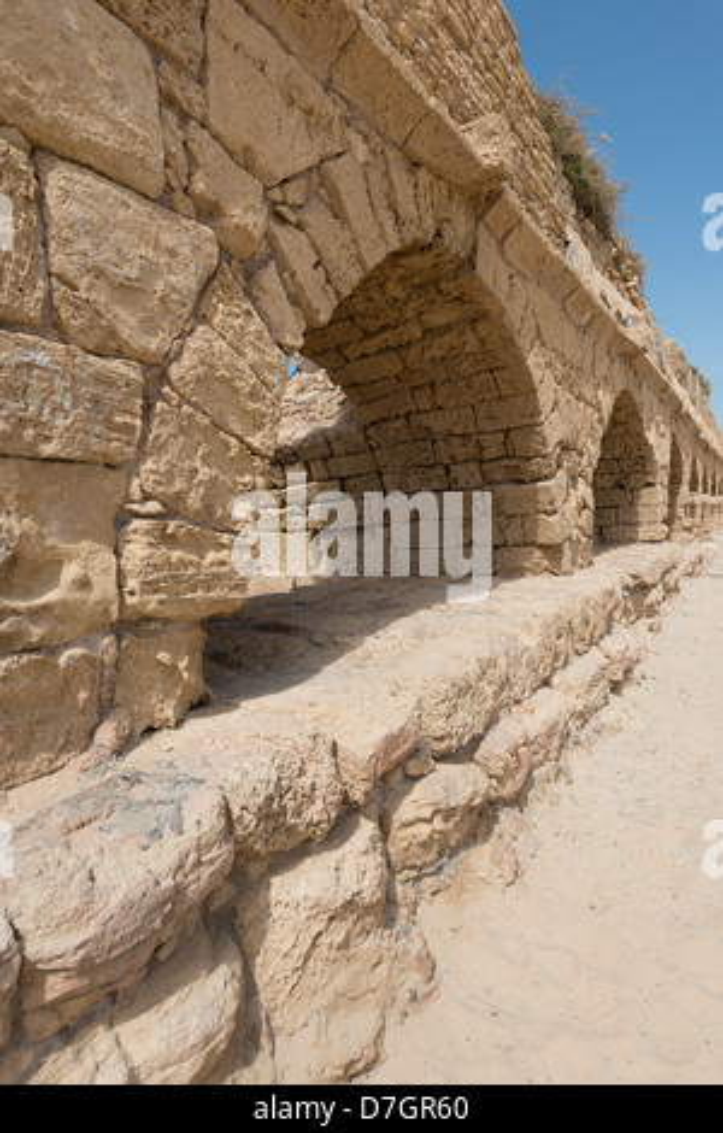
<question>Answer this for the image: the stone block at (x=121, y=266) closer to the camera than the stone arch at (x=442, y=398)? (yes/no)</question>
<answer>yes</answer>
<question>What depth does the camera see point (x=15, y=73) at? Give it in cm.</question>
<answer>That's 183.1 cm.</answer>
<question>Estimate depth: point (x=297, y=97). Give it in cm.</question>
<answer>Its depth is about 249.1 cm.</answer>
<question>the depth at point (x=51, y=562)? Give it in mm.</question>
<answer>Looks like 1937 mm.</answer>
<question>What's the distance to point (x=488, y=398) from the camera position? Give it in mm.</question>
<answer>It's roughly 4406 mm from the lens.</answer>
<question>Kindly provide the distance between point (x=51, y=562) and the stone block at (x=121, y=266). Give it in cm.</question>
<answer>It's about 92.5 cm.</answer>
